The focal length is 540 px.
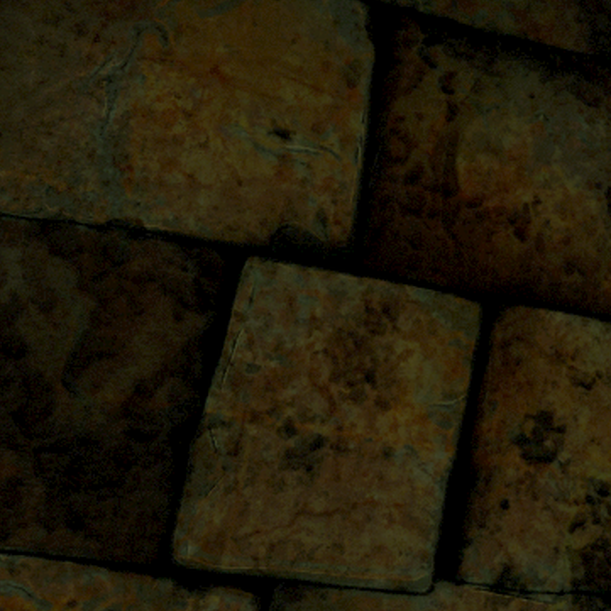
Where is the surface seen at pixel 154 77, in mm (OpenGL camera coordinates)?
(-324, 508, -1246)

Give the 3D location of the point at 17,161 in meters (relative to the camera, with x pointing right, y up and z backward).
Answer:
(-0.59, 0.31, -1.24)

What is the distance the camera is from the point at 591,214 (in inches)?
49.4

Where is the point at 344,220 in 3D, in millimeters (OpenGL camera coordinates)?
(95, 197, -1247)

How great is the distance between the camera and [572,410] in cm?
125

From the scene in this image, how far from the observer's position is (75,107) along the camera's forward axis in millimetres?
1242

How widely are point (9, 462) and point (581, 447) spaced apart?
1.25 metres

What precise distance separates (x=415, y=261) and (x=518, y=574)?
0.77 metres

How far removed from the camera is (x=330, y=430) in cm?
124

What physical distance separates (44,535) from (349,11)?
1317 mm

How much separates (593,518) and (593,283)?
1.88ft

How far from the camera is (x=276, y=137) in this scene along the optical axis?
4.09 ft

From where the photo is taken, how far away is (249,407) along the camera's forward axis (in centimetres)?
124

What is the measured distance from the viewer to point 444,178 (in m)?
1.25

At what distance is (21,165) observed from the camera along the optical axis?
4.06 ft

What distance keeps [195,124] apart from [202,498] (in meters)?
0.81

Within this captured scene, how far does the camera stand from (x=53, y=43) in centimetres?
124

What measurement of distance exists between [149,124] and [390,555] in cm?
110
